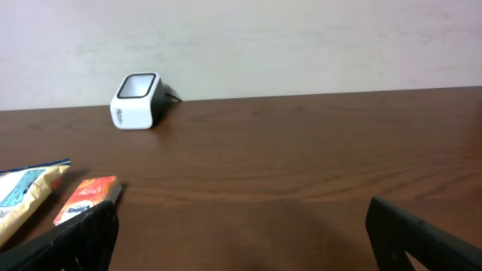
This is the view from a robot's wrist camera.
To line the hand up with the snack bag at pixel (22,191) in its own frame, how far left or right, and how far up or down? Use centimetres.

28.0 to the left; 12.6 down

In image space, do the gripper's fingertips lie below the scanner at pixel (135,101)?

yes

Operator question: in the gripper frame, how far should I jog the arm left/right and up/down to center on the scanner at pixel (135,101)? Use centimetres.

20.7 to the left; 6.8 down

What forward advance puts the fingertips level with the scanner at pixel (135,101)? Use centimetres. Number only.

39.1

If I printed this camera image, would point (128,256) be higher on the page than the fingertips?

no

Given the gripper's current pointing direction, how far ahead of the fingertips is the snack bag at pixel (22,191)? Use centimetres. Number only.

18.0

